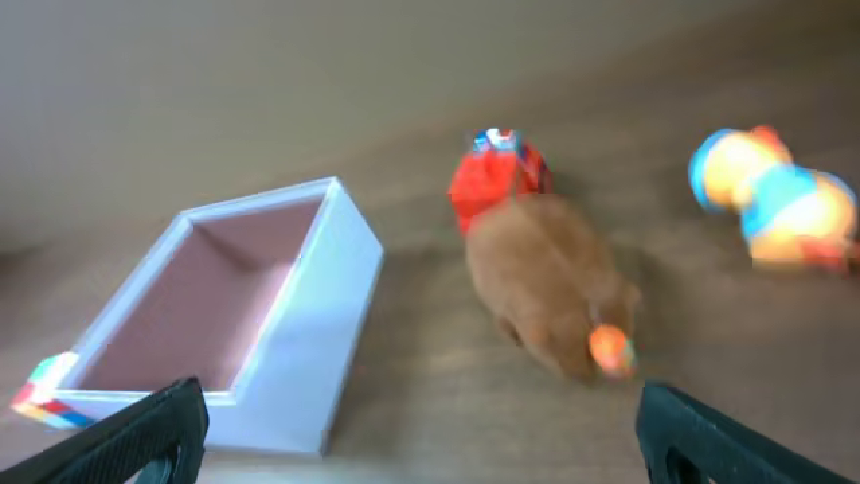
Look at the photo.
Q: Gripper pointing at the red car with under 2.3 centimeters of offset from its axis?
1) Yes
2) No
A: 2)
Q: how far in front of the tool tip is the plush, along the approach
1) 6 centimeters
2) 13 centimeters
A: 2)
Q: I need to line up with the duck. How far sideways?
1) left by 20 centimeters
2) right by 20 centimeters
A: 2)
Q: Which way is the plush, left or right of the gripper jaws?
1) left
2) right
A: 2)
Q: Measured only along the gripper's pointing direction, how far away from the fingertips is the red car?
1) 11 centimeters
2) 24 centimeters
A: 2)
